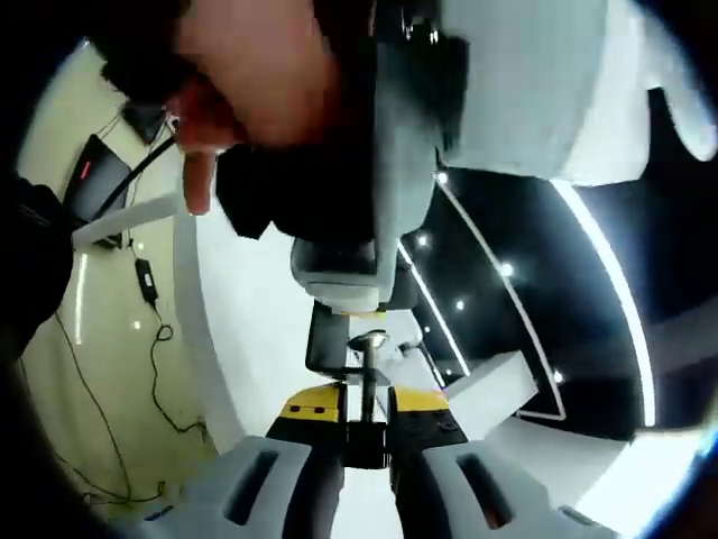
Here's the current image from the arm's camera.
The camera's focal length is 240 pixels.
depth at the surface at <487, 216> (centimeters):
287.1
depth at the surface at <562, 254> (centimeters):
194.6
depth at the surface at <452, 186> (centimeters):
324.8
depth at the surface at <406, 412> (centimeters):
7.4
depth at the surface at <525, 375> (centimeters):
249.2
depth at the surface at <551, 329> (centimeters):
233.7
